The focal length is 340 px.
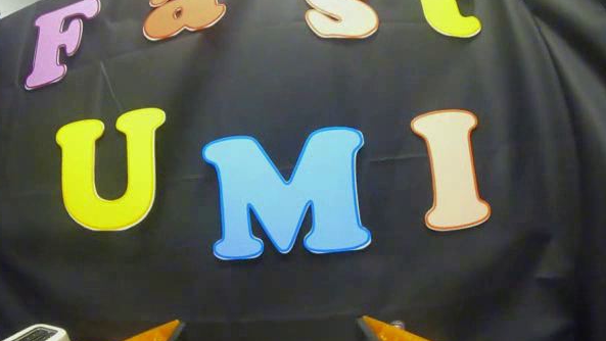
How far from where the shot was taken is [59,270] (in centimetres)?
64.1

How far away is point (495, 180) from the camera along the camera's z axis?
718 millimetres

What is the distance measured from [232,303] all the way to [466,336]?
0.61m

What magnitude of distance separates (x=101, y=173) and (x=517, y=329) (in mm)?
1211

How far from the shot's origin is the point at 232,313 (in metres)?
0.68

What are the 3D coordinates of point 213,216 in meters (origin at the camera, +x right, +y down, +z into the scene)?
(-0.203, 0.119, 0.713)

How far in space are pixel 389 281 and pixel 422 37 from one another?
0.71 m

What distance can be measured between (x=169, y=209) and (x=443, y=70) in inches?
31.07

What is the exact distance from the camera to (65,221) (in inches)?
26.36

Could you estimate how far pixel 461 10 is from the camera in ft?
2.61

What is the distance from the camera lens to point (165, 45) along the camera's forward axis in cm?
76.7

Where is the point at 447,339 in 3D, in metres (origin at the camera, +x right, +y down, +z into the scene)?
(0.382, 0.473, 0.670)

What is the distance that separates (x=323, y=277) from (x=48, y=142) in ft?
2.65

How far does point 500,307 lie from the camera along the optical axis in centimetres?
67.1

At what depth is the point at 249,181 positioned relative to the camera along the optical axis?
0.72 meters

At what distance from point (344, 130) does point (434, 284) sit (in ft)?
1.51

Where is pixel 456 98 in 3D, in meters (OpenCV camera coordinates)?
(0.392, -0.210, 0.752)

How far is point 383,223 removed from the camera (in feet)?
2.34
